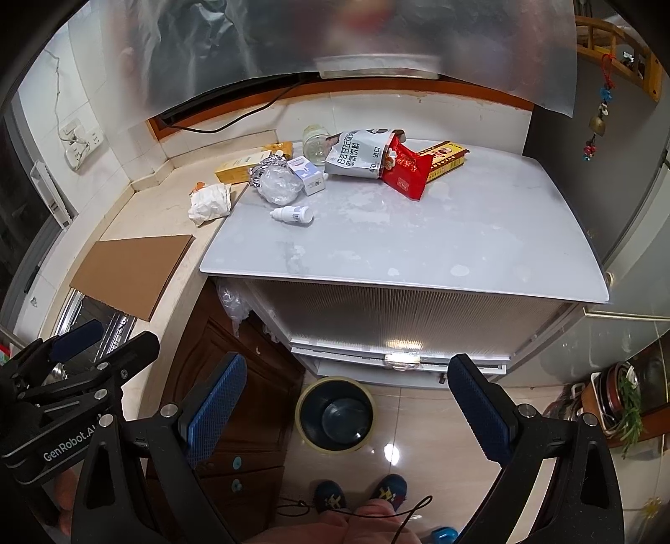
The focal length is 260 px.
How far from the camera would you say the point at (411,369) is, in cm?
58.6 cm

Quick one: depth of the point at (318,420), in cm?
85.2 cm

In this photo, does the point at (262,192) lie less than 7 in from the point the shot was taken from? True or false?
False

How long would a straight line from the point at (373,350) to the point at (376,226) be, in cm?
32.0 cm

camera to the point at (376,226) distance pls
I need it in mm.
355 mm

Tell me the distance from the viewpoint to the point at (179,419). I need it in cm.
6.2 cm

